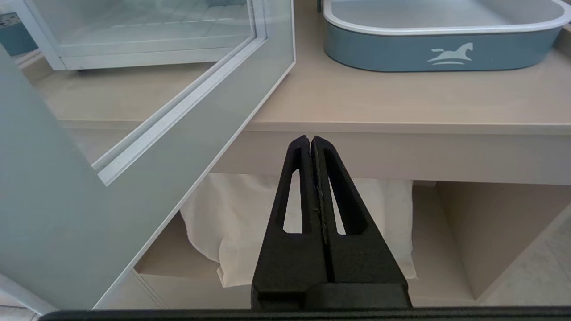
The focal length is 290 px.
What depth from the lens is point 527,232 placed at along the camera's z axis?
0.507 metres

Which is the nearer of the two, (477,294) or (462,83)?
(462,83)

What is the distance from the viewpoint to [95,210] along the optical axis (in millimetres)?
155

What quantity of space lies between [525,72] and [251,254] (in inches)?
24.58

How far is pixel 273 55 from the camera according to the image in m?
0.361

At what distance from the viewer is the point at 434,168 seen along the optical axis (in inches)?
15.11

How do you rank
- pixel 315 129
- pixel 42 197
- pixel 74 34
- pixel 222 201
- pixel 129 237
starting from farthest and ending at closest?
pixel 222 201 > pixel 74 34 > pixel 315 129 > pixel 129 237 > pixel 42 197

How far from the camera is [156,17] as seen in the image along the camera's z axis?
0.493 metres

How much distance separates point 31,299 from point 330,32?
0.436 meters

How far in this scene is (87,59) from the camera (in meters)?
0.447

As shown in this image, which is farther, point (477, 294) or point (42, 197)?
point (477, 294)

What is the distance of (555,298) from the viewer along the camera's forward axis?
100.3 cm

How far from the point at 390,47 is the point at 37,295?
42.6cm

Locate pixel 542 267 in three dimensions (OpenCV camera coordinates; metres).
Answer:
(0.953, 0.407, 1.078)

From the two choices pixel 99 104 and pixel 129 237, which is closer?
pixel 129 237

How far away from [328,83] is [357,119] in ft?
0.300

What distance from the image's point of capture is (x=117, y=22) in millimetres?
482

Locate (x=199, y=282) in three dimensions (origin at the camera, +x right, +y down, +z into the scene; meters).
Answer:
(-0.223, 0.315, 0.737)

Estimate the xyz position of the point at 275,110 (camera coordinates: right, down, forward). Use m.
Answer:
(-0.015, -0.061, 0.366)

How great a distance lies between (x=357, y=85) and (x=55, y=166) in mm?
352

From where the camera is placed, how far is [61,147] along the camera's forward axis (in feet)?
0.449

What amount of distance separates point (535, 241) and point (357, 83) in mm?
423

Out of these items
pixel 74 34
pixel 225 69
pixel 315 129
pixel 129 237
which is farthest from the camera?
pixel 74 34
